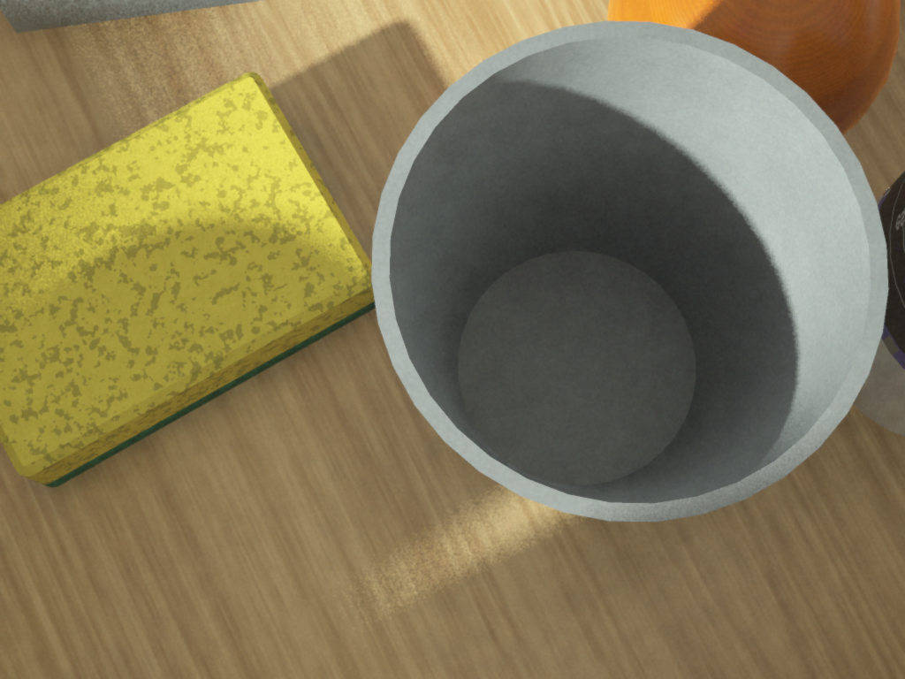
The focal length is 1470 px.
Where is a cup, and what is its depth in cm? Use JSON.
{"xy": [629, 270], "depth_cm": 34.2}
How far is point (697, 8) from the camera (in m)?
0.30
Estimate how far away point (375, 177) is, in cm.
35.0
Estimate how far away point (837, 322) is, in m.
0.26
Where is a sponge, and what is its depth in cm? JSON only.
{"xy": [165, 278], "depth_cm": 31.9}
